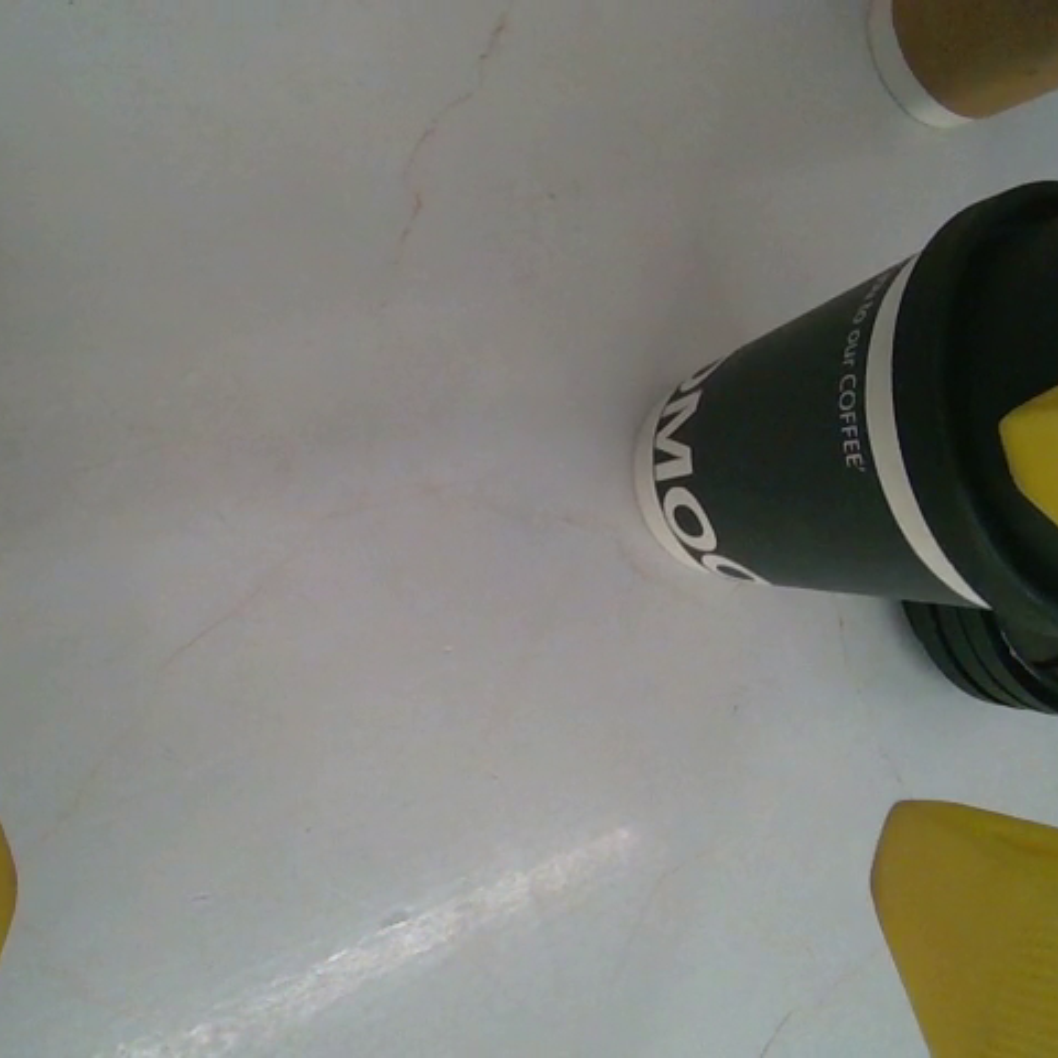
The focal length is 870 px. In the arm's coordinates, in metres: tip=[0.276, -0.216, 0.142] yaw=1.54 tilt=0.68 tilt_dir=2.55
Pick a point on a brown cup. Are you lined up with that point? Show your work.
Brown cup: at (999, 56)
Spot straight below the gripper: (234, 731)
Gap right in the picture ≈ 0.231 m
Gap up in the picture ≈ 0.202 m
Picture right, in the arm's axes = (cos(yaw), sin(yaw)) = (cos(1.54), sin(1.54)) = (0.031, 1.000)
Picture up, in the arm's axes = (-sin(yaw), cos(yaw)) = (-1.000, 0.031)
Move = gap right · picture right + gap up · picture up = 0.231 · (0.031, 1.000) + 0.202 · (-1.000, 0.031) = (-0.195, 0.237) m
Goal = tip + move = (0.276, -0.216) + (-0.195, 0.237) = (0.081, 0.021) m
Length of the move = √((-0.195)² + 0.237²) = 0.307 m
Lined up (within 0.02 m)? 0.307 ≥ 0.02, so no
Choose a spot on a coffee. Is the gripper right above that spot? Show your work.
Coffee: at (801, 452)
Spot straight below the gripper: (234, 731)
Gap right in the picture ≈ 0.110 m
Gap up in the picture ≈ 0.060 m
Picture right, in the arm's axes = (cos(yaw), sin(yaw)) = (cos(1.54), sin(1.54)) = (0.031, 1.000)
Picture up, in the arm's axes = (-sin(yaw), cos(yaw)) = (-1.000, 0.031)
Move = gap right · picture right + gap up · picture up = 0.110 · (0.031, 1.000) + 0.060 · (-1.000, 0.031) = (-0.057, 0.112) m
Goal = tip + move = (0.276, -0.216) + (-0.057, 0.112) = (0.219, -0.104) m
Length of the move = √((-0.057)² + 0.112²) = 0.126 m
Lined up (within 0.02 m)? 0.126 ≥ 0.02, so no
